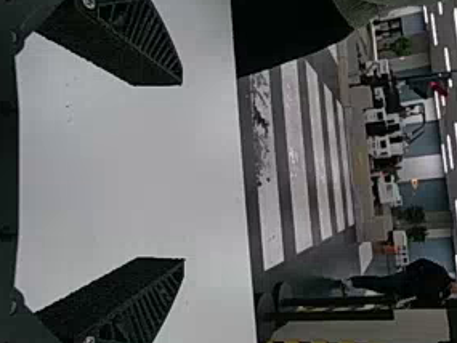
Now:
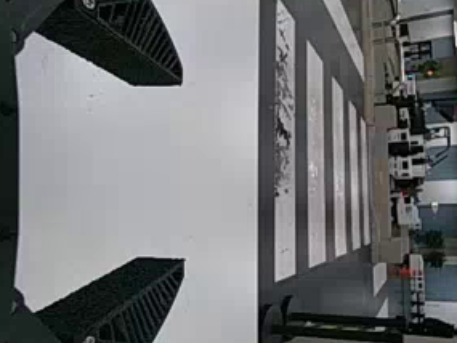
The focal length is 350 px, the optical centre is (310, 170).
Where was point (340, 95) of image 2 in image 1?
[315, 79]
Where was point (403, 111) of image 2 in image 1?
[377, 90]
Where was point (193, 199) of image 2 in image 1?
[181, 202]
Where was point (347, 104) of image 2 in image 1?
[322, 88]
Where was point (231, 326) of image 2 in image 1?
[230, 323]
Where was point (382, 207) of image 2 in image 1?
[363, 187]
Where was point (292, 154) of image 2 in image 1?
[271, 142]
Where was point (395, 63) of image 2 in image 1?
[367, 42]
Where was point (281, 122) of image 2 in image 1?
[258, 111]
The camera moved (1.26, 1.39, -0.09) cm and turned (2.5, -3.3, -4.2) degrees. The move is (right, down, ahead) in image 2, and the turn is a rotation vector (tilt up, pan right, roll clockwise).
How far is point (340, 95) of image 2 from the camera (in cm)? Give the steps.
In image 1: (315, 79)
Lens distortion: small
Corrected for the turn = (315, 79) rotated by (-2.5, 3.3, 4.2) degrees = (341, 96)
Shift in x = 341 − 340 = 1 px, too small to triangulate
Depth by eye ≈ 475.7 cm
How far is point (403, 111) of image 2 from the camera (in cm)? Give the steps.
In image 1: (377, 90)
Lens distortion: small
Corrected for the turn = (377, 90) rotated by (-2.5, 3.3, 4.2) degrees = (403, 111)
Shift in x = 403 − 403 = 0 px, too small to triangulate
Depth by eye ≈ 905.7 cm
